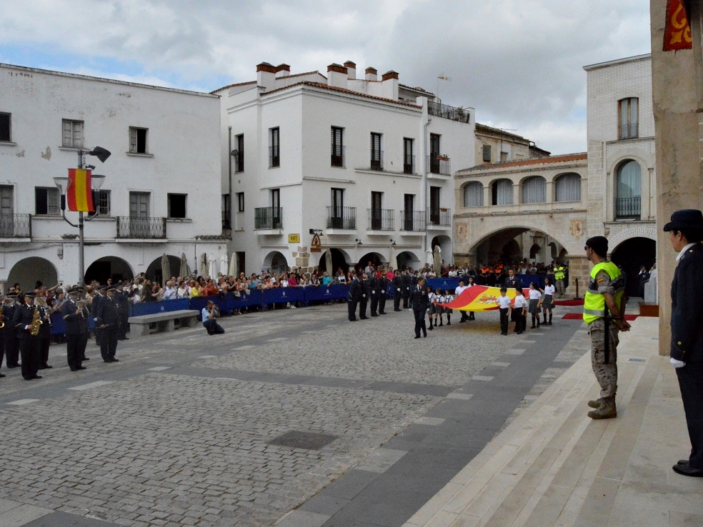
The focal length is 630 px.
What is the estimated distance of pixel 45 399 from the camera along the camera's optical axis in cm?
1123

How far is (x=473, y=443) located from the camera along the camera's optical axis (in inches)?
314

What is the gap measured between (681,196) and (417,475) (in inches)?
312

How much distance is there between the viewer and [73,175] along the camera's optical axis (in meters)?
18.9

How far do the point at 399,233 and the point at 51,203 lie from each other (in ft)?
62.0

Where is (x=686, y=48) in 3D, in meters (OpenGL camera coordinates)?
(4.36, 2.80, -8.09)

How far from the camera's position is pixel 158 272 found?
32732 millimetres

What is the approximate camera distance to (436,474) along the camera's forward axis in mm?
6874

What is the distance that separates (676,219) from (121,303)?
56.2 feet

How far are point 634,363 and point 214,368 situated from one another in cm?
850

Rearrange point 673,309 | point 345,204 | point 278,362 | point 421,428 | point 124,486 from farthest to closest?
point 345,204
point 278,362
point 421,428
point 124,486
point 673,309

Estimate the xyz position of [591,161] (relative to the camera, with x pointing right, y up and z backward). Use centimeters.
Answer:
(1246, 529, -3245)

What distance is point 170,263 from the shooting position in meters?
32.8

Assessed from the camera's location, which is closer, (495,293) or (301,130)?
(495,293)

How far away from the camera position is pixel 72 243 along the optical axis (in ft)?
92.5

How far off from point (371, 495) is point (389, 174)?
106ft

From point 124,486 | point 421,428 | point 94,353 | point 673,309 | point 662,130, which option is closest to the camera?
point 673,309

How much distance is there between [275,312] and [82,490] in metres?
20.6

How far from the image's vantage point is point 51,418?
9.76 metres

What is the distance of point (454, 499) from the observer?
5.60 m

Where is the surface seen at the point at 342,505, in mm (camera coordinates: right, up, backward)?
(-86, -2361, -6147)

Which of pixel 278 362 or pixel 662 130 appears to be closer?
pixel 662 130

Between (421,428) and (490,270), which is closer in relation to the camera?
(421,428)
